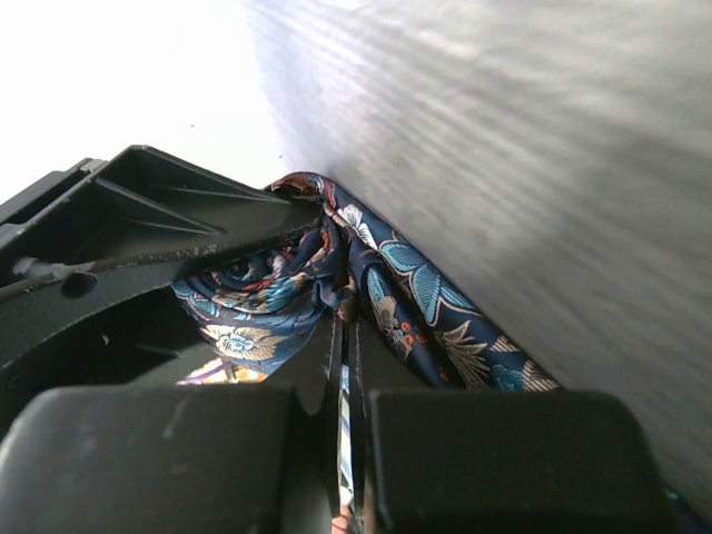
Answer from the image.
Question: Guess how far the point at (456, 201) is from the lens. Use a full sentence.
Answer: Along the camera's viewing axis, the point at (456, 201) is 8.6 cm out.

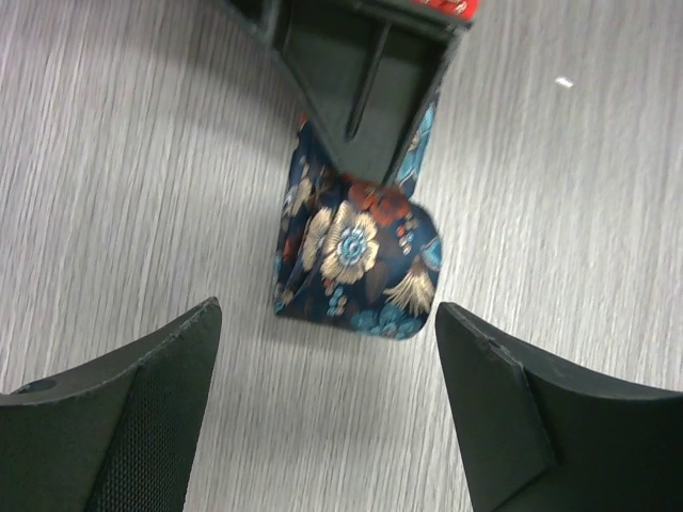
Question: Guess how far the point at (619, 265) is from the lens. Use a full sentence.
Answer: Along the camera's viewing axis, the point at (619, 265) is 21.8 cm out.

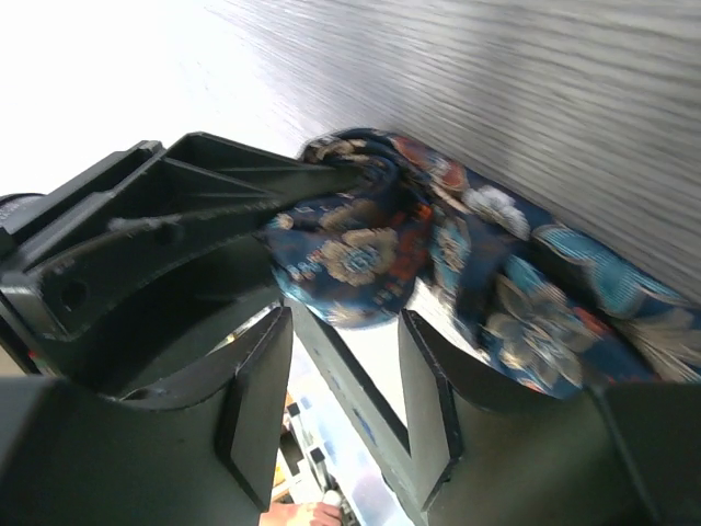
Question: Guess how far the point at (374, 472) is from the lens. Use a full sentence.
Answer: Along the camera's viewing axis, the point at (374, 472) is 48.0 cm out.

